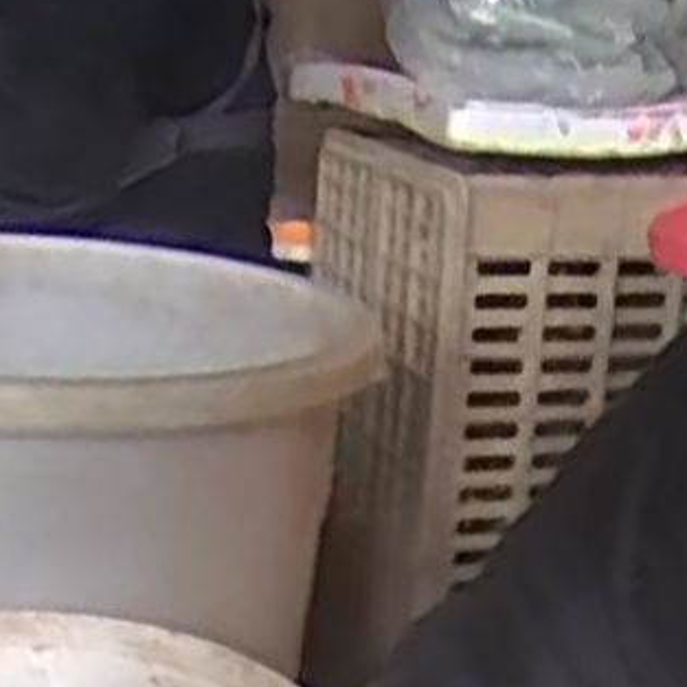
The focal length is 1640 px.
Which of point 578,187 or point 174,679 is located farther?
point 578,187

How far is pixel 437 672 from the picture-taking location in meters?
0.34

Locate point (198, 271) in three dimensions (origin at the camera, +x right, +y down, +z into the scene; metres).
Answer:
(-0.113, -0.057, 1.288)

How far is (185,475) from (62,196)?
515 millimetres

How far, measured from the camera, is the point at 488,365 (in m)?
1.32

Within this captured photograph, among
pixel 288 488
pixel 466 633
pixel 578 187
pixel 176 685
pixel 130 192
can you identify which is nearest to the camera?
pixel 466 633

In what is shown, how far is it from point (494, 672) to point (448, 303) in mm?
990

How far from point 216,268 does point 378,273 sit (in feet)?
0.62

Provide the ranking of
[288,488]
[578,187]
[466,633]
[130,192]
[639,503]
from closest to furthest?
1. [639,503]
2. [466,633]
3. [288,488]
4. [578,187]
5. [130,192]

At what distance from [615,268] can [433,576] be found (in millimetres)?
293

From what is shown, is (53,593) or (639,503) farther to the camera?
(53,593)

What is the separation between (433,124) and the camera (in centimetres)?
127.0

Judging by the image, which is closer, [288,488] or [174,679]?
[174,679]

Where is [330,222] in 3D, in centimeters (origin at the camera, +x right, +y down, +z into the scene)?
(-1.2, -11.1, 150.7)

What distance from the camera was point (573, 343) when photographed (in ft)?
4.39

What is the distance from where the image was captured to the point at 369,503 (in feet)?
4.54

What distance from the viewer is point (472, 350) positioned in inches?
51.63

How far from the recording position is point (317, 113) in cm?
163.8

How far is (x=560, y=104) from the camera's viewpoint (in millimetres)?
1313

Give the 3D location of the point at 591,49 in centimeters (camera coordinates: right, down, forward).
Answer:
(20.3, -24.1, 133.0)

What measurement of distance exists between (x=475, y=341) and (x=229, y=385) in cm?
42.9

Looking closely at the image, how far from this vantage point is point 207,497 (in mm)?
978

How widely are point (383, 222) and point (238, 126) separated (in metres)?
0.23
